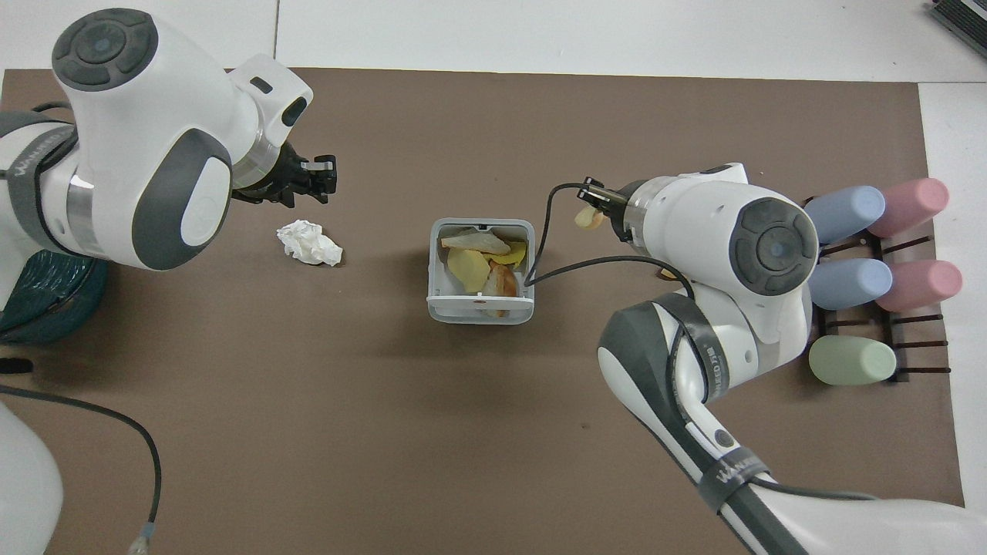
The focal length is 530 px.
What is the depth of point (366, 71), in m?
0.927
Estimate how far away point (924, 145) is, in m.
0.922
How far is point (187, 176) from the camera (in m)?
0.387
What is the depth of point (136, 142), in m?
0.365
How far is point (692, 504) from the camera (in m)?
0.833
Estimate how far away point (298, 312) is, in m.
0.866
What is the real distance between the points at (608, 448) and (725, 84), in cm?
66.0
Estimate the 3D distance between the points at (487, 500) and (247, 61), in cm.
85.2
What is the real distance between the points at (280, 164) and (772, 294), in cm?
46.5
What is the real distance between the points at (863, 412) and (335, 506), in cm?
85.8
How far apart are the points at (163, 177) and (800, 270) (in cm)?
46.6
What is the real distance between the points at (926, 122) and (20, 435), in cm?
126.8
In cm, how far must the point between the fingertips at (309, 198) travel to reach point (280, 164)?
16.8
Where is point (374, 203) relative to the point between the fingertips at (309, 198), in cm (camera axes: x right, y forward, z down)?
4.3, 19.2, -2.0
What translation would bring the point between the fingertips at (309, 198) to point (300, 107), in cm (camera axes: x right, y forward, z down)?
5.8, -19.2, -5.9
